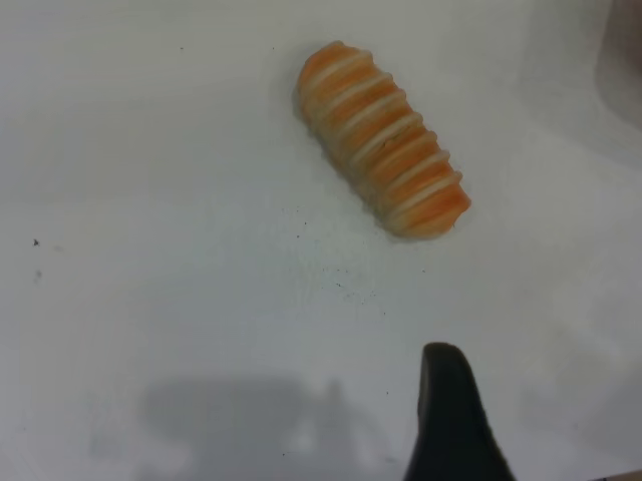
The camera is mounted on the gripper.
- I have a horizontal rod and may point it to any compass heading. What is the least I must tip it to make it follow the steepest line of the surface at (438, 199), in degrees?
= 17
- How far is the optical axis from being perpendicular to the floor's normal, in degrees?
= 75
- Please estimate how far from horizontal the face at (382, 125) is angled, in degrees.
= 11
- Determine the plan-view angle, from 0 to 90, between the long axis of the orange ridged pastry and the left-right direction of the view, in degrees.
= 55
